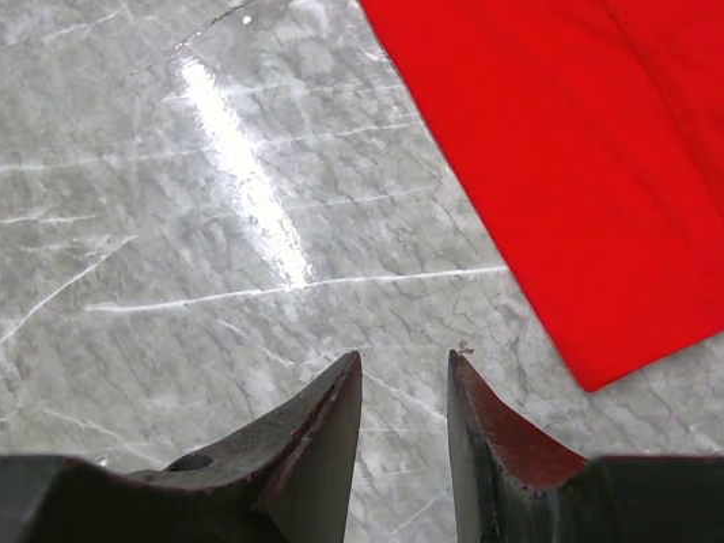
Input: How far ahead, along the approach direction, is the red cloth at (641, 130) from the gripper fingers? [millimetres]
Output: Estimated 139 mm.
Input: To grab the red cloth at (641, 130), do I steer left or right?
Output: That's right.
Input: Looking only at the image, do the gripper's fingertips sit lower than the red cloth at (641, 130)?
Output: Yes.
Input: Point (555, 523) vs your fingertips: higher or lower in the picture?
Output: Point (555, 523) is lower in the picture.
